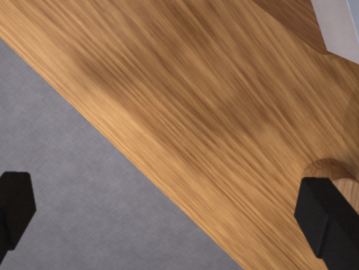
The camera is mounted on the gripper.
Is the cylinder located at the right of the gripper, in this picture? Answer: yes
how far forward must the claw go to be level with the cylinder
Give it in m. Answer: 0.124 m
